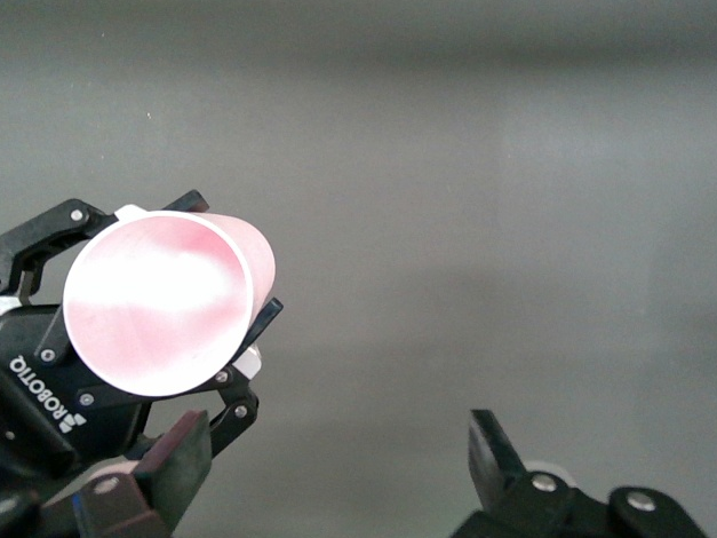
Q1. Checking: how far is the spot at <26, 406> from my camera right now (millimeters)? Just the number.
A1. 197

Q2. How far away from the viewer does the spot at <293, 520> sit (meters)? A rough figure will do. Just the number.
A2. 0.65

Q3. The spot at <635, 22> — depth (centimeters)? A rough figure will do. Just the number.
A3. 53

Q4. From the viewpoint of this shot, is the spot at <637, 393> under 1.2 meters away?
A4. Yes.

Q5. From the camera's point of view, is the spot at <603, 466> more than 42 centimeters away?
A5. Yes.

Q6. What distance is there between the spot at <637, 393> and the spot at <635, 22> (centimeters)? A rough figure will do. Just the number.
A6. 48

